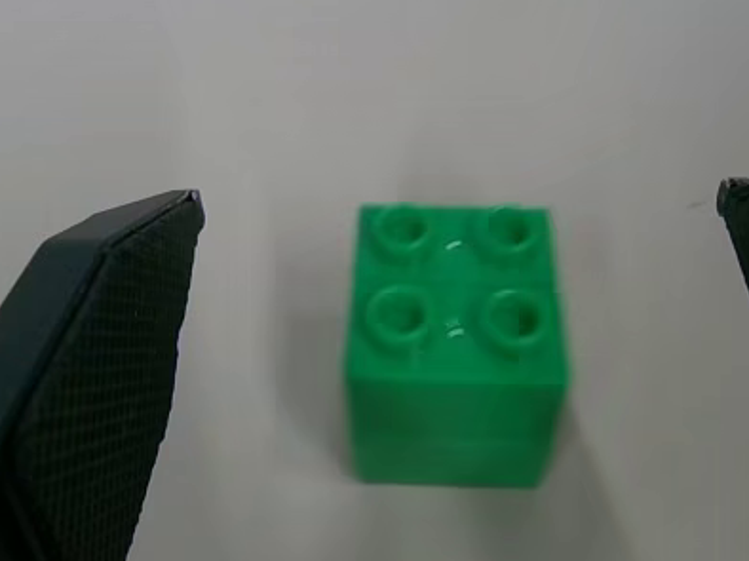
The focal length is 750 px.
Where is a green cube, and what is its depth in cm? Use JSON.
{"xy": [455, 345], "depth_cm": 11.1}
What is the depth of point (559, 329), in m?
0.112
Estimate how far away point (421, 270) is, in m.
0.120
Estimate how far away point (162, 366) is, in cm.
8.5
